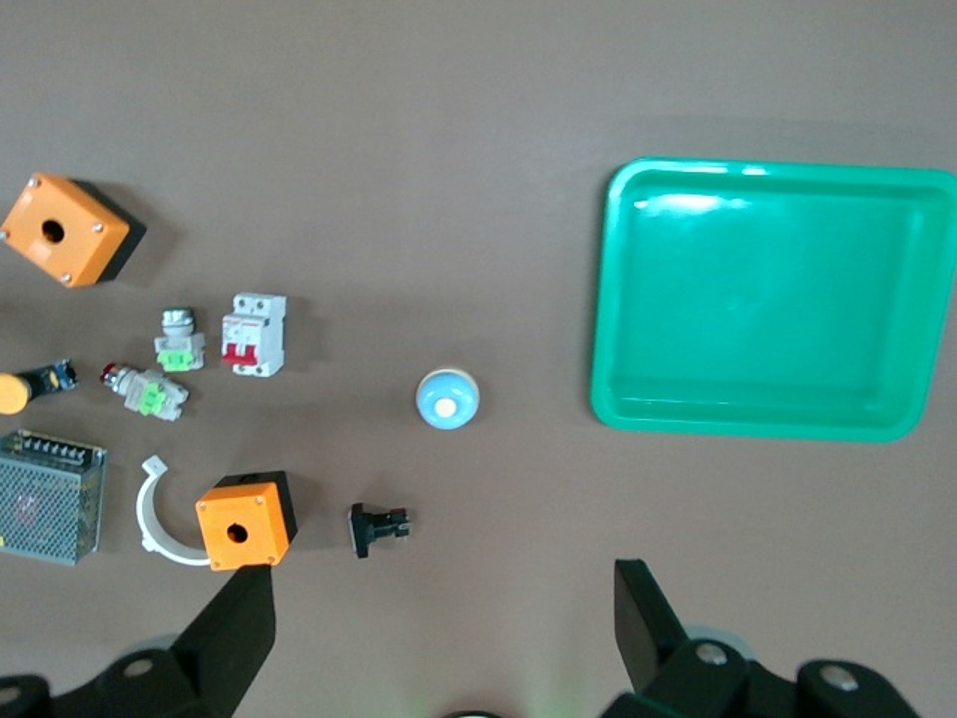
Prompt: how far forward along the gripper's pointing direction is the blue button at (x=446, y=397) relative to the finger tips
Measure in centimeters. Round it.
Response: About 41 cm.

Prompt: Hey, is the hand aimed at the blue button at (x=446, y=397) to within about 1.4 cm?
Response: No.

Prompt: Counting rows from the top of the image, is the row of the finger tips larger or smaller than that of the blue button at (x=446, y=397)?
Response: Larger.

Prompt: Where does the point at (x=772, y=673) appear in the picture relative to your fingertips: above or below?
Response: Below.

